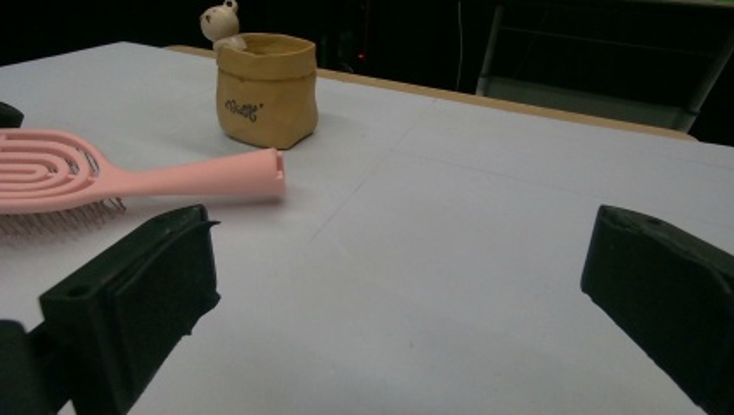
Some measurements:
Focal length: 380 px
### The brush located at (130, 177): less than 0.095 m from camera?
no

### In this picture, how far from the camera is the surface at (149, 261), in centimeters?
6.4 cm

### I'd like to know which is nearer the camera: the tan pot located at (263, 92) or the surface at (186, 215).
the surface at (186, 215)

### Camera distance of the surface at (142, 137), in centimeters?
32.1 cm

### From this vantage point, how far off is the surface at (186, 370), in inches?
5.9 in

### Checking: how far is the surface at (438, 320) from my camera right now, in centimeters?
17.6 cm

